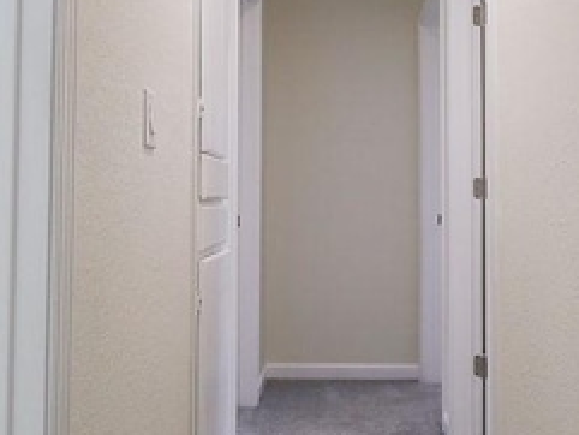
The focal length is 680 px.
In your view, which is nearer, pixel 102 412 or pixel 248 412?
pixel 102 412

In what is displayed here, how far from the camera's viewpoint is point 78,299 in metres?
1.07

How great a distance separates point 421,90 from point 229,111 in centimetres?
169

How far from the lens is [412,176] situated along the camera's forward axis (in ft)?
12.9

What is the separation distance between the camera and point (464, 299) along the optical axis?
2804 millimetres

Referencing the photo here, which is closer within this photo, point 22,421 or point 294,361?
point 22,421

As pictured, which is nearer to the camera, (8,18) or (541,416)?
(8,18)

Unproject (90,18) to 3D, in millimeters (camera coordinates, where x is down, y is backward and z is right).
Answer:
(-321, -1100, -315)

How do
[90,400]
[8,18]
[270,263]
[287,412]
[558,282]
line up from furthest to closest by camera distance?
1. [270,263]
2. [287,412]
3. [558,282]
4. [90,400]
5. [8,18]

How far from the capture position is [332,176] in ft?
12.9

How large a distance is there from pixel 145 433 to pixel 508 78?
1.31m

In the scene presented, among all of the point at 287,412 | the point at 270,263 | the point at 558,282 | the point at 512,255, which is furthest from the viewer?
the point at 270,263

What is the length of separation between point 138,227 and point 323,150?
2626 millimetres

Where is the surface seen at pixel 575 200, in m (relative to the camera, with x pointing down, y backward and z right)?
(-0.03, -1.32, 0.58)

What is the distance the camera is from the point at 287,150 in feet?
13.0

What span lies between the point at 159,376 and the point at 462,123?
1.76 m

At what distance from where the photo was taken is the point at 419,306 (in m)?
3.93

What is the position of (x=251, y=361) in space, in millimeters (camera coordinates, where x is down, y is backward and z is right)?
(726, -3493, -180)

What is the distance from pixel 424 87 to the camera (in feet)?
12.4

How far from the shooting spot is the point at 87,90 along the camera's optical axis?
3.60 ft

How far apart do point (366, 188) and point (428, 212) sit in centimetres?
40

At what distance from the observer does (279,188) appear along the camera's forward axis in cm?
396

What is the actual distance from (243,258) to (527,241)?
211 cm
